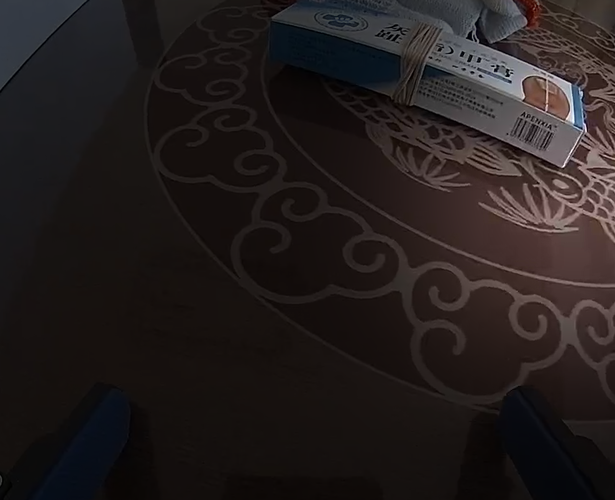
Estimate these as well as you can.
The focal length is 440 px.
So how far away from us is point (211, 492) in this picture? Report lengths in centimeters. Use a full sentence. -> The distance from the camera to point (211, 492) comes out to 10.0 centimeters.
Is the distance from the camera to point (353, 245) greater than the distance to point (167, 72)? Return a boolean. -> false
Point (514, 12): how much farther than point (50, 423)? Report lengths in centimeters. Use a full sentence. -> Point (514, 12) is farther from the camera than point (50, 423) by 8.3 centimeters.
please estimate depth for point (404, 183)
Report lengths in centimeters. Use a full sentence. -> Point (404, 183) appears at a camera distance of 15.8 centimeters.
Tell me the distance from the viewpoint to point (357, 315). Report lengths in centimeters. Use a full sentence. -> Point (357, 315) appears at a camera distance of 12.9 centimeters.
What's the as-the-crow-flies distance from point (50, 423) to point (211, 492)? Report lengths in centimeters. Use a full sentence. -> The vector from point (50, 423) to point (211, 492) has a length of 5.3 centimeters.
